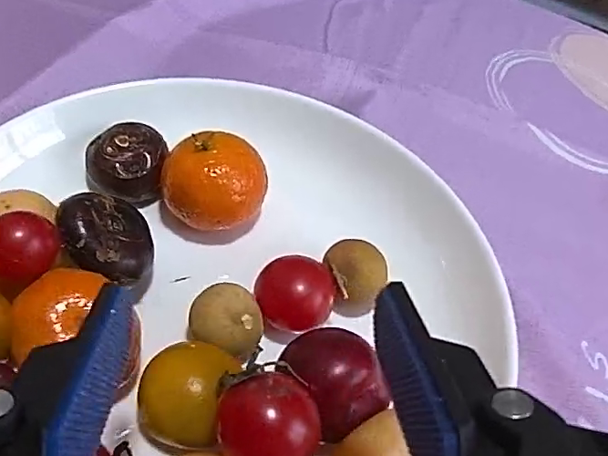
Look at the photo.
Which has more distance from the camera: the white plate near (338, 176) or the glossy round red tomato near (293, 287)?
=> It would be the white plate.
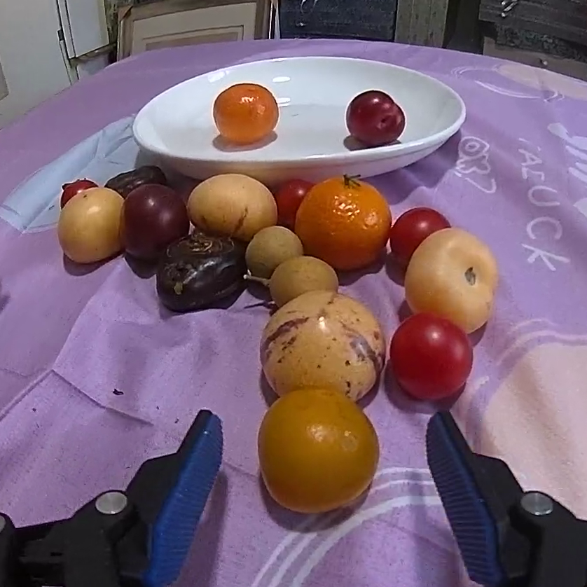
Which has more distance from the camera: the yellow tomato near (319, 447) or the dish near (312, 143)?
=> It would be the dish.
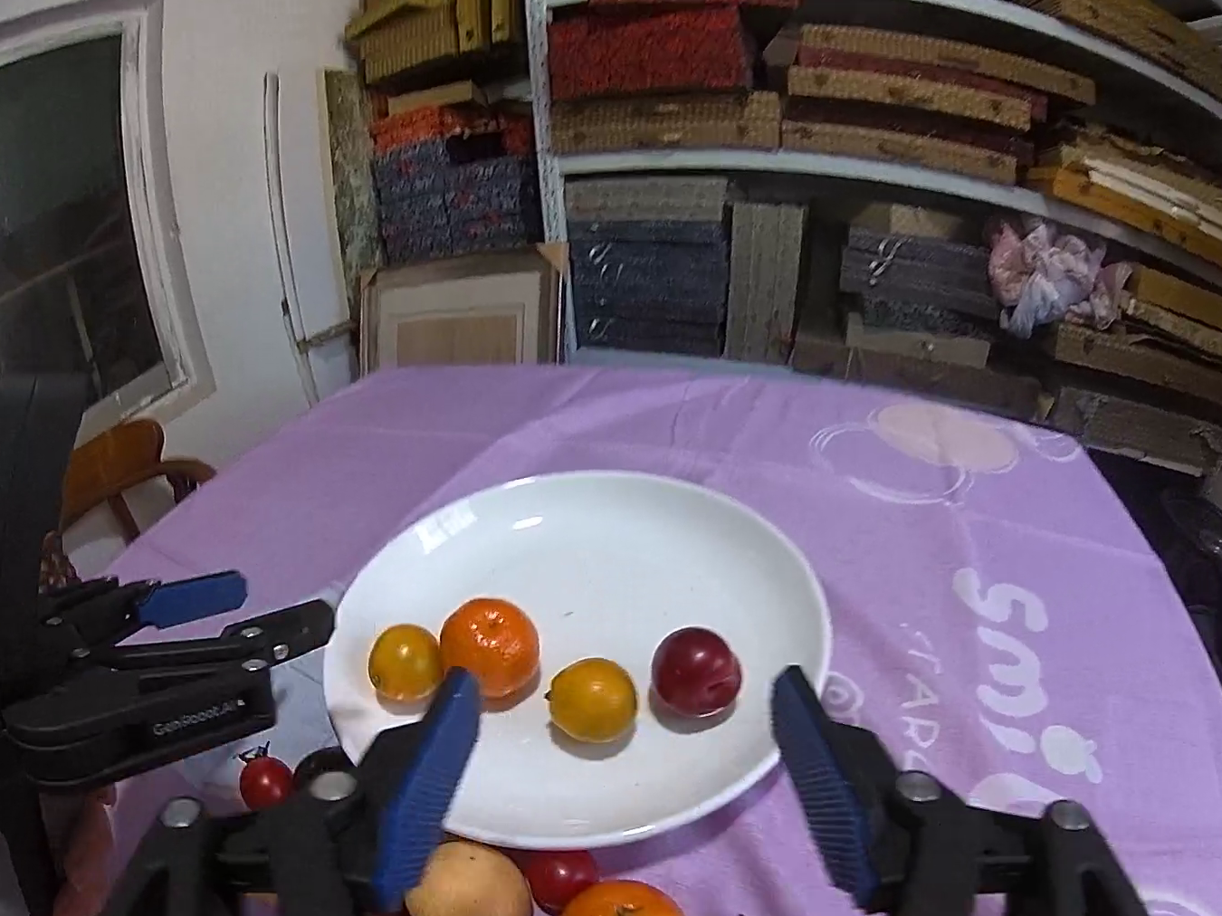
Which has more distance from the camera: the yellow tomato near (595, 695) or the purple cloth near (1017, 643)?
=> It would be the purple cloth.
